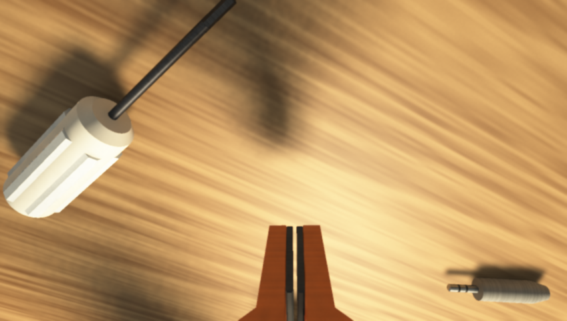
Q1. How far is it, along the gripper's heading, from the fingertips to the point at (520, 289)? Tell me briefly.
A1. Something like 2.4 cm.

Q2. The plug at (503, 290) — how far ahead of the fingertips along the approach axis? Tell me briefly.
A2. Approximately 2.4 cm.

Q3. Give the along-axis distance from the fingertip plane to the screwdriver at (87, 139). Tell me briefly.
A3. Approx. 0.8 cm.

